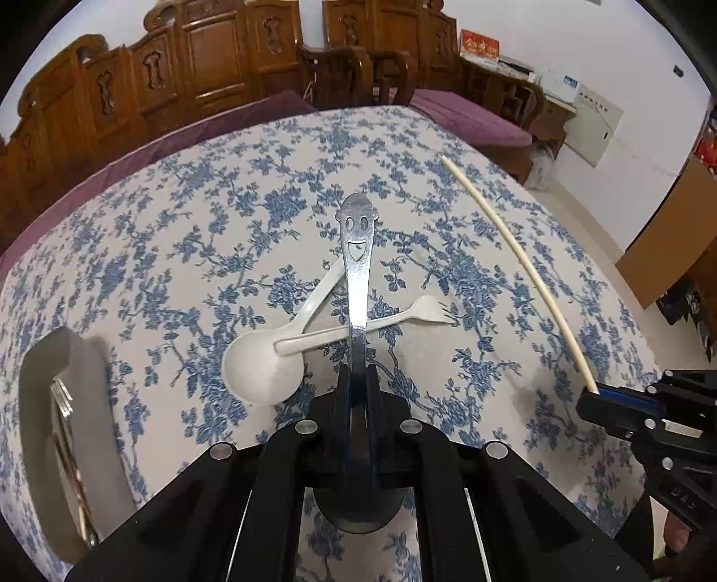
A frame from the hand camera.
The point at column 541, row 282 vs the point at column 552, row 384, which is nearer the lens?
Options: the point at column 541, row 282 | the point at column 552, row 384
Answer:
the point at column 541, row 282
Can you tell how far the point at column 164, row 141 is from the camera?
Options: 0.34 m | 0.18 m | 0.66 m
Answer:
0.66 m
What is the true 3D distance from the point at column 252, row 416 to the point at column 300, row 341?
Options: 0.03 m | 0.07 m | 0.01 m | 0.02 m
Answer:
0.07 m
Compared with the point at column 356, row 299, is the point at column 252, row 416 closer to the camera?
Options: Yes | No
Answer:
No
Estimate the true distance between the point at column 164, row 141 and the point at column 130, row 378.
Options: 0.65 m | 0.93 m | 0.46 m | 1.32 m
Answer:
0.93 m
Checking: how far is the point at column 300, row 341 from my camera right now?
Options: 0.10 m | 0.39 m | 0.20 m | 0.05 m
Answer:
0.20 m
